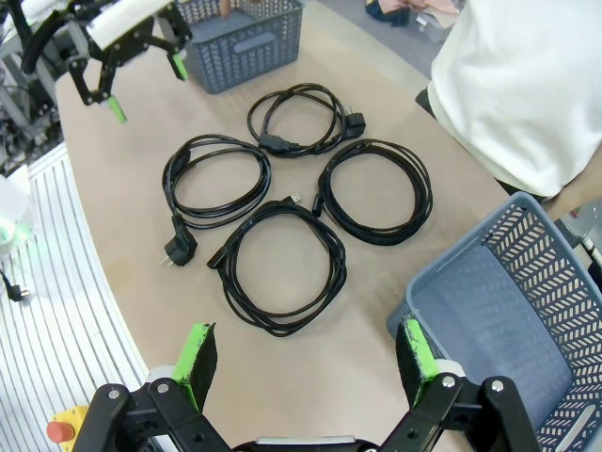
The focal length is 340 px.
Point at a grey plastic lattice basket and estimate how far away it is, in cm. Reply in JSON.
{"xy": [506, 305], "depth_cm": 41.7}
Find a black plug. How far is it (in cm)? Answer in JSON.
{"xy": [181, 249], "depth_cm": 41.7}
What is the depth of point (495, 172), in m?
0.51
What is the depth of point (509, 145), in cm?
47.0
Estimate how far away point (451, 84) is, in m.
0.50
